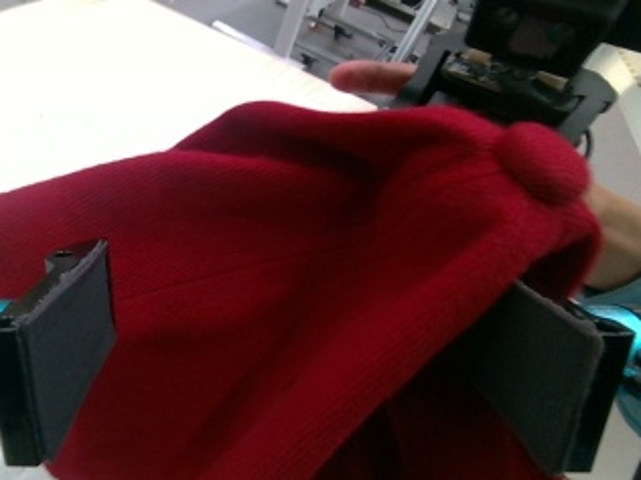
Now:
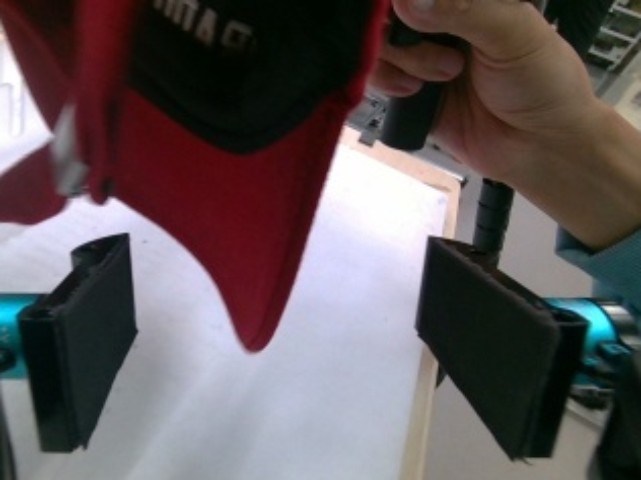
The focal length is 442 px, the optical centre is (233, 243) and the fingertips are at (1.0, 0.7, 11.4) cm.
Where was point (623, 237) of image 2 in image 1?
[628, 282]
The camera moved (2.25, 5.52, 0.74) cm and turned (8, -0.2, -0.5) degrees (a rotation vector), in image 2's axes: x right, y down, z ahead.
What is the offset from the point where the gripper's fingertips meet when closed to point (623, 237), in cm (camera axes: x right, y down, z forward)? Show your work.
Same point in image 1: (628, 282)
Lens distortion: small
Corrected for the turn = (628, 282) rotated by (-8, 0.2, 0.5) degrees = (639, 349)
Shift in y = 349 - 237 = 112 px
Pixels from centre = 349 - 243 = 106 px
Depth = (focal length * move down - pixels from centre * move ahead) / shift = (442 * 5.52 - 106 * 0.74) / 112 = (2439.84 - 78.44) / 112 = 2361.4 / 112 = 21.1 cm
Right of the camera: about 18.9 cm
Down from the camera: about -0.3 cm
From the fingertips = (right, down, depth) - fingertips = (18.9, -0.3, 21.1) - (1.0, 0.7, 11.4) = (17.9, -1.0, 9.7) cm
Between the fingers? no
